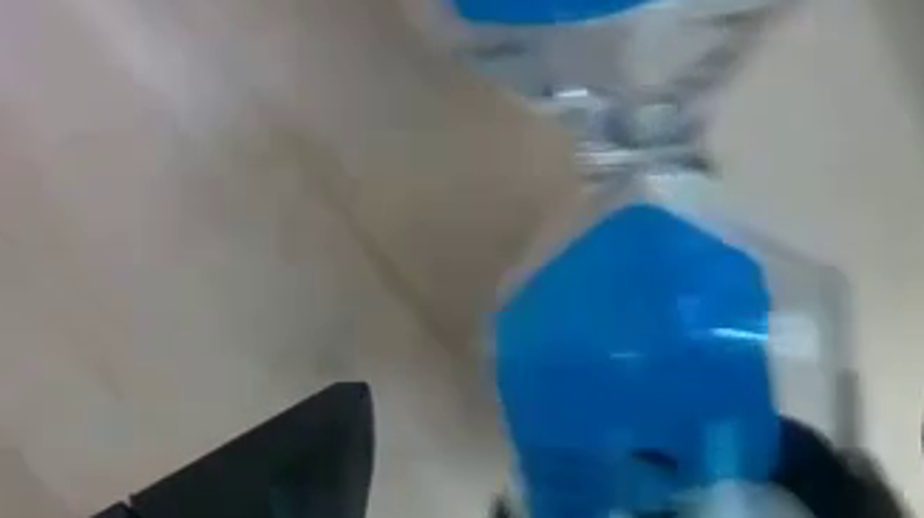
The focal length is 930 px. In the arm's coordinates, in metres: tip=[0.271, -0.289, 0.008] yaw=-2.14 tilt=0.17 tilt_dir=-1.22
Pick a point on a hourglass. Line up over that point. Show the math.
Hourglass: at (639, 406)
Going straight down, the gripper lands at: (671, 425)
Offset right in the picture: about -0.008 m
Offset up in the picture: about 0.013 m
Picture right, in the arm's axes = (cos(yaw), sin(yaw)) = (cos(-2.14), sin(-2.14)) = (-0.539, -0.842)
Picture up, in the arm's axes = (-sin(yaw), cos(yaw)) = (0.842, -0.539)
Move = offset right * picture right + offset up * picture up = -0.008 * (-0.539, -0.842) + 0.013 * (0.842, -0.539) = (0.015, 0.000) m
Goal = tip + move = (0.271, -0.289) + (0.015, 0.000) = (0.286, -0.289) m
Length of the move = sqrt(0.015^2 + 0.000^2) = 0.015 m
Lined up before the move (within 0.02 m)? 0.015 < 0.02, so yes
